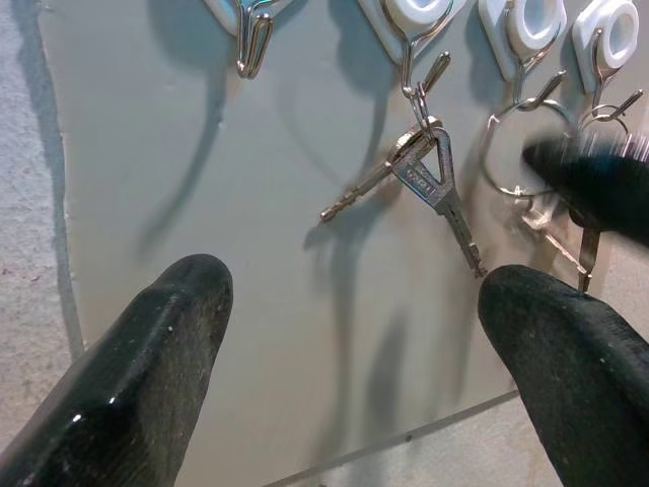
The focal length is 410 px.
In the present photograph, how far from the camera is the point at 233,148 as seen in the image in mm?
134

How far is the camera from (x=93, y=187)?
11.9 centimetres

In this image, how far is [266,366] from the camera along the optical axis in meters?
0.163

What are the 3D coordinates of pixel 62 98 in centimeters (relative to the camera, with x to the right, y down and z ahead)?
(-7.2, -3.9, 11.1)

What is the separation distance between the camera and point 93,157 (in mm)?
117

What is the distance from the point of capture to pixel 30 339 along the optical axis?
125mm

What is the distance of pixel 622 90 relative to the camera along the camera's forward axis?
217 mm

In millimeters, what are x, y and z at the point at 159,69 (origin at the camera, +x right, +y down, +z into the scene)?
(-48, -50, 118)

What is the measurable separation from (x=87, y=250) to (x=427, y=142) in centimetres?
12.2

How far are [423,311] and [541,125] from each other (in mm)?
106

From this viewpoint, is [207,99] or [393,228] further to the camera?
[393,228]

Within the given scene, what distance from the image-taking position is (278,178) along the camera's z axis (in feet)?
0.471

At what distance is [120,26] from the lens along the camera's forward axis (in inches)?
4.37

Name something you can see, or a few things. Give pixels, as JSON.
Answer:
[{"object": "large wire ring", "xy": [506, 151]}]

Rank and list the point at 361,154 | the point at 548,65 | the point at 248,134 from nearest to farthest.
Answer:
the point at 248,134 → the point at 361,154 → the point at 548,65

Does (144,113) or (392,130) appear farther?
(392,130)

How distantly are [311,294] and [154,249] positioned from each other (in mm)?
61
